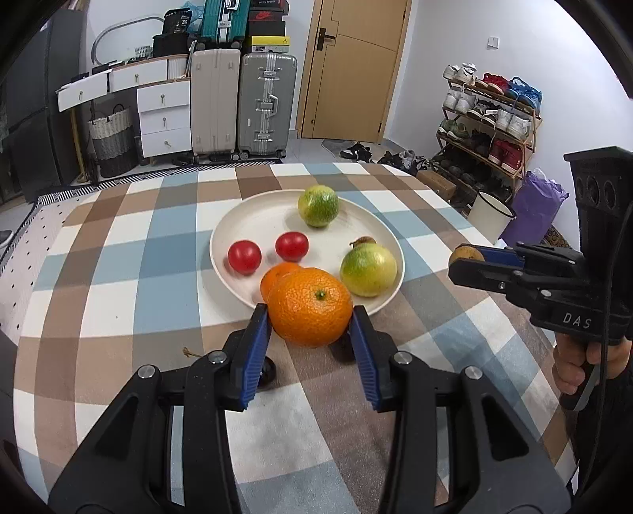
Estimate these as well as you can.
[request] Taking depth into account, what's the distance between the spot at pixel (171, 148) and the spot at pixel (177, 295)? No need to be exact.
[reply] ~201 centimeters
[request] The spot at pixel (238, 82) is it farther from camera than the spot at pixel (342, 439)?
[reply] Yes
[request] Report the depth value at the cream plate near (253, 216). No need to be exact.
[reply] ~39 centimeters
